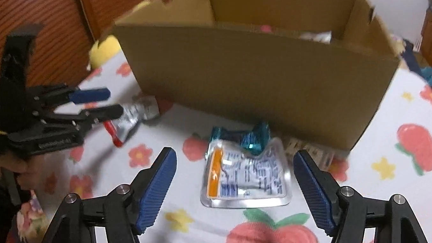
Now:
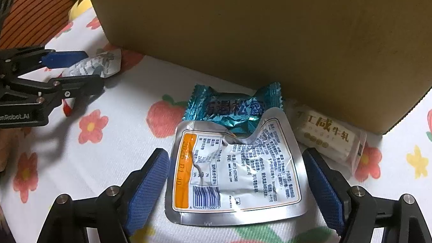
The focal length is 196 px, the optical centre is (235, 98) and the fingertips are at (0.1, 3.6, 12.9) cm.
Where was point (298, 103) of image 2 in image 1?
[283, 134]
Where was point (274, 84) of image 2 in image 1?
[264, 122]
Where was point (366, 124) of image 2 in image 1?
[333, 143]
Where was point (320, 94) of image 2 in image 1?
[296, 127]
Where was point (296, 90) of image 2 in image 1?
[279, 125]
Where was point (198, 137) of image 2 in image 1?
[225, 152]
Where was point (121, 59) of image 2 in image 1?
[158, 106]
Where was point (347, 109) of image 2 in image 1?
[316, 135]
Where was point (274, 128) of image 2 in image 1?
[274, 150]
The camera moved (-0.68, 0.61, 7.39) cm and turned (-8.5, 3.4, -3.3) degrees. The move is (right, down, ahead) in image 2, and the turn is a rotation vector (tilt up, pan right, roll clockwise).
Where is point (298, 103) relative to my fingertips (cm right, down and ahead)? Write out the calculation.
Same point in image 1: (283, 134)
Lens distortion: small
Corrected for the turn = (283, 134) rotated by (8.5, -3.4, 3.3) degrees = (269, 107)
Parallax in x = 269 − 298 = -29 px
Pixels from centre = 269 − 235 = 34 px
Depth = (focal length × move right − pixels from centre × move ahead) / parallax = (196 × (-0.68) − 34 × 7.39) / (-29) = (-133.28 − 251.26) / (-29) = -384.54 / (-29) = 13.3 cm
Right of the camera ≈ 4.4 cm
Down from the camera ≈ 0.4 cm
Offset = (right, down, depth) − fingertips = (4.4, 0.4, 13.3) − (0.1, 3.6, 12.9) = (4.3, -3.2, 0.4) cm
Between the fingers? no
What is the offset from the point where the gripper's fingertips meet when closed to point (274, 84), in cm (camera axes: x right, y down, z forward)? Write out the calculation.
Same point in image 1: (264, 122)
Lens distortion: too large to triangulate
Estimated depth ≈ 12.8 cm
Right of the camera = (x − centre x) × depth / focal length = (274 − 235) × 12.8 / 196 = 2.5 cm
Down from the camera = (y − centre y) × depth / focal length = (84 − 98) × 12.8 / 196 = -0.9 cm
Offset = (right, down, depth) − fingertips = (2.5, -0.9, 12.8) − (0.1, 3.6, 12.9) = (2.4, -4.5, -0.1) cm
Between the fingers? no
